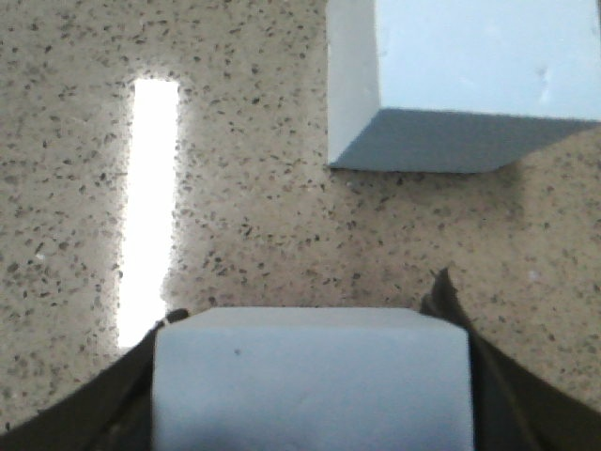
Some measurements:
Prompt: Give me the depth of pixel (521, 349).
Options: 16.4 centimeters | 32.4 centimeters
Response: 16.4 centimeters

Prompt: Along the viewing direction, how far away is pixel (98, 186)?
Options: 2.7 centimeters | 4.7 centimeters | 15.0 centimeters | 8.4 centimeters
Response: 15.0 centimeters

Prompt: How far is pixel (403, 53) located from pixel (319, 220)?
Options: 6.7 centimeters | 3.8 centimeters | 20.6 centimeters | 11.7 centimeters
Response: 6.7 centimeters

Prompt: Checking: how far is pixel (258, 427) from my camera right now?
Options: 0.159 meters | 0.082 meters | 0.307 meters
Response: 0.082 meters

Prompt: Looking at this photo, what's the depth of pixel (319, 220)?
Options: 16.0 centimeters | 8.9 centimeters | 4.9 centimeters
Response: 16.0 centimeters

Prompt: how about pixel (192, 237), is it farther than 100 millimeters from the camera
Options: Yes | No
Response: Yes

